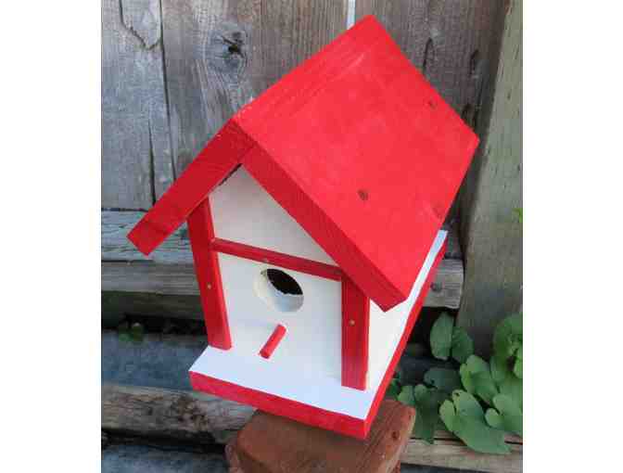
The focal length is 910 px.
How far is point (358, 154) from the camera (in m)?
0.654
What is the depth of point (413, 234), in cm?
65.9
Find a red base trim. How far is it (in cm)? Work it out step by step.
Pixel: (309, 410)
Edges: (196, 389), (416, 319)
Size in the image = sqrt((416 - 196)**2 + (389 - 319)**2) = 231 px
Physical size ~ 17.9 cm
Depth = focal length * physical size / size in the image = 910 * 17.9 / 231 = 70.5 cm
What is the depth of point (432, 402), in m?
0.976
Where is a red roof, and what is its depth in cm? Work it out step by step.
Pixel: (342, 161)
Edges: (136, 225), (476, 145)
Size in the image = sqrt((476 - 136)**2 + (225 - 145)**2) = 349 px
Physical size ~ 25.0 cm
Depth = focal length * physical size / size in the image = 910 * 25.0 / 349 = 65.2 cm
